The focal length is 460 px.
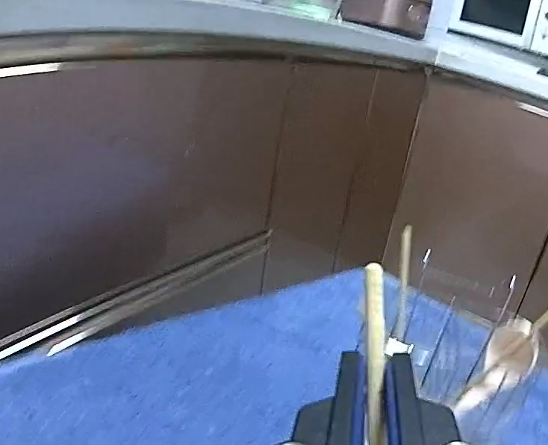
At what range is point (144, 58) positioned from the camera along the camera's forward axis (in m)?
0.493

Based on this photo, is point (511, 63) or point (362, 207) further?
point (511, 63)

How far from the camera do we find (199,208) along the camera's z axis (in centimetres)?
67.1

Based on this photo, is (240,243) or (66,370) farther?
(240,243)

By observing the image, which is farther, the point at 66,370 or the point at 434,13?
the point at 434,13

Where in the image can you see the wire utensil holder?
(472, 340)

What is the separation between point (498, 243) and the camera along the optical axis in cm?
113.5

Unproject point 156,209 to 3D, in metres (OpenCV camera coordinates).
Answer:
(-0.160, -0.018, 0.603)

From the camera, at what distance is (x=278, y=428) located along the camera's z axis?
0.377m

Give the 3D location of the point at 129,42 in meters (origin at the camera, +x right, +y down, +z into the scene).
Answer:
(-0.169, -0.196, 0.466)

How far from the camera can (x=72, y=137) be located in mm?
461

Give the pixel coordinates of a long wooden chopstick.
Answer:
(375, 310)

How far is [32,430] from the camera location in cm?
32.4

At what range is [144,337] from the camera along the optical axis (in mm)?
465

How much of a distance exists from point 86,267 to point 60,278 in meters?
0.040

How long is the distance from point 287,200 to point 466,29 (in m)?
1.169

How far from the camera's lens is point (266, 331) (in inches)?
19.81

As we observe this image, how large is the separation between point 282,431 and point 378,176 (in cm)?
86.5

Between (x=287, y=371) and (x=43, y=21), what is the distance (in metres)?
0.423
